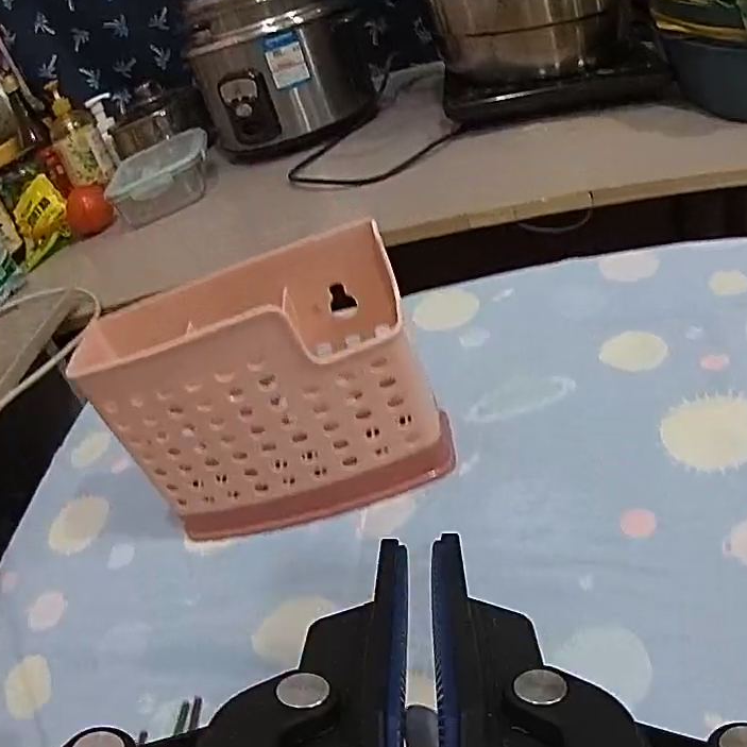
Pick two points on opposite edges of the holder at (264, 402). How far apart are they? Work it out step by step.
Physical size ~ 15.9 cm
Edges: (213, 273), (303, 523)
Size in the image = sqrt((303 - 213)**2 + (523 - 273)**2) = 266 px
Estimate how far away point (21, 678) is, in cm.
35.1
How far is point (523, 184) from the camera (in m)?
0.60
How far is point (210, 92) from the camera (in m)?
0.80
